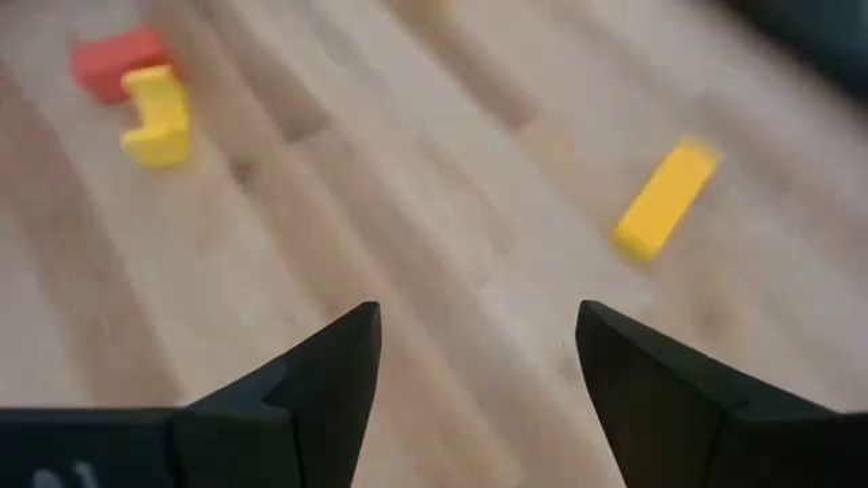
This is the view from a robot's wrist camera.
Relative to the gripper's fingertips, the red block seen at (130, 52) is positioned 23 cm to the left, 8 cm up and 24 cm forward.
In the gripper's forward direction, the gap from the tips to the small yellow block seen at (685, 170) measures 19 cm.
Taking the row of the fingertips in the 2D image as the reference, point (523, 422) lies below it.
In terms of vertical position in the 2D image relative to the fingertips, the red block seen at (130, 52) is further up.
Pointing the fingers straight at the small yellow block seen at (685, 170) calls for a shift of 15 cm to the right and 0 cm up.
